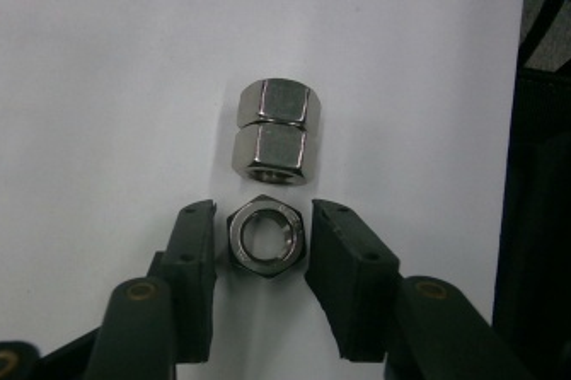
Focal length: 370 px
Input: Could you tell me whether the shiny metal hex nut at column 275, row 149 would fit into a gap 1 centimetre wide? Answer yes or no.
Output: No.
Input: Find the depth of the shiny metal hex nut at column 275, row 149. Use cm. No need to be exact. Write numbers in words.
Output: Ten centimetres.
